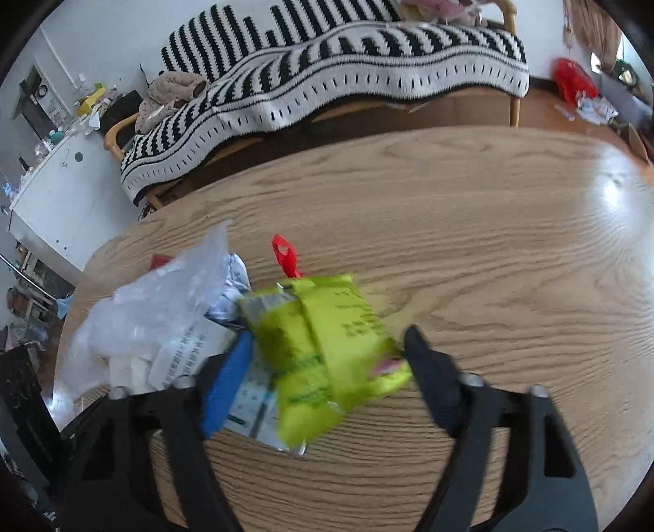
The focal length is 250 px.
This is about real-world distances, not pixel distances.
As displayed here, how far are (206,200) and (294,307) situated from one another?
0.262 meters

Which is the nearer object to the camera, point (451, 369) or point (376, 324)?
point (451, 369)

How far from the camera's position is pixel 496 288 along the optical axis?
13.8 centimetres

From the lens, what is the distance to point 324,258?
0.634 feet

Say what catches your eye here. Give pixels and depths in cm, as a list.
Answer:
- wooden tabletop [470,229]: 16.5 cm
- white-and-teal packet [249,405]: 11.2 cm

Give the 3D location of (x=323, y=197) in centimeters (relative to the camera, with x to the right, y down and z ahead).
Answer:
(-0.4, -6.6, 22.9)

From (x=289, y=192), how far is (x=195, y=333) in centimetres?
17.0

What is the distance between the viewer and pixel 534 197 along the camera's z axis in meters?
0.157

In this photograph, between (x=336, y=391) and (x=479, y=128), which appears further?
(x=479, y=128)

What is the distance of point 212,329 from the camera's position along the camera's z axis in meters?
0.137

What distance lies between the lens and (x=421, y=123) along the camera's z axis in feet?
3.369

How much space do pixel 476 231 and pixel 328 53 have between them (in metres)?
0.693

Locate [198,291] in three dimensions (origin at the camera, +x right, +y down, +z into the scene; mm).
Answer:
(-82, 15, 142)

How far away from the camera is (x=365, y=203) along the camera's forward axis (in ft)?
0.686

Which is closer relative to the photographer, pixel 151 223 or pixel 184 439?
pixel 184 439

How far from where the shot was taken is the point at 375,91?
58.2 cm

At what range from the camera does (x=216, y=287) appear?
5.85 inches

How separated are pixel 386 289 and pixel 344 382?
79 mm
